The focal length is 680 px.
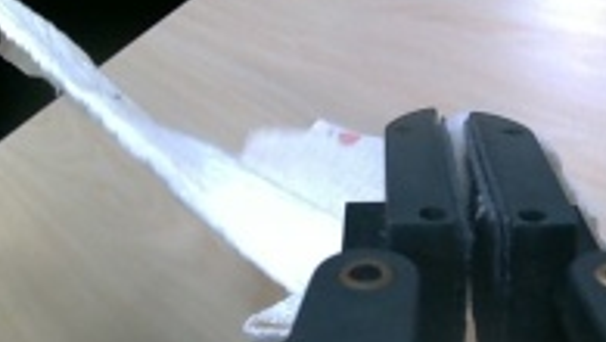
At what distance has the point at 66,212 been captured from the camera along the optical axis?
506mm

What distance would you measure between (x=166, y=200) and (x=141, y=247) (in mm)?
38

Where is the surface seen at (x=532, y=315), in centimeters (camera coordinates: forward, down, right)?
(7.5, 1.6, 2.6)

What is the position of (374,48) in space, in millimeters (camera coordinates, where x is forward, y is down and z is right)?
(499, -92, 54)

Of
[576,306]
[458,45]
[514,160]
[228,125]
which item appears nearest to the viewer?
[576,306]

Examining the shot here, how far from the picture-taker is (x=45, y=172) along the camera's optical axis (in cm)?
55.4

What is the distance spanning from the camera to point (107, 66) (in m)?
0.639

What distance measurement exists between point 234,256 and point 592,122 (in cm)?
22.1

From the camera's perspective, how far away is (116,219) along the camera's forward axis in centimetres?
47.8

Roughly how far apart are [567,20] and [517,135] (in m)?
0.381

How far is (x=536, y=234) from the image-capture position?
73mm

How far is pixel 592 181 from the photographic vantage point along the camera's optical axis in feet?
1.119

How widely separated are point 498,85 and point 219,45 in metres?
0.264

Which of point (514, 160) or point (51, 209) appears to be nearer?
point (514, 160)

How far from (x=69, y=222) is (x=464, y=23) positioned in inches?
12.27

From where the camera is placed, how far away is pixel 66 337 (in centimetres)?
42.0

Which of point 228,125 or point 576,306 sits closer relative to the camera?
point 576,306

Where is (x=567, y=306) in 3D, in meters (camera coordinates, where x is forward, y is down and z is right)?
(0.068, 0.014, 0.027)

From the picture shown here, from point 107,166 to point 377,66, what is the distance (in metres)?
0.215

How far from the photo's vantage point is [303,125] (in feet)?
1.534

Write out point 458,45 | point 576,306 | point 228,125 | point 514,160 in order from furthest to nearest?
1. point 228,125
2. point 458,45
3. point 514,160
4. point 576,306

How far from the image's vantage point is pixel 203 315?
15.23 inches
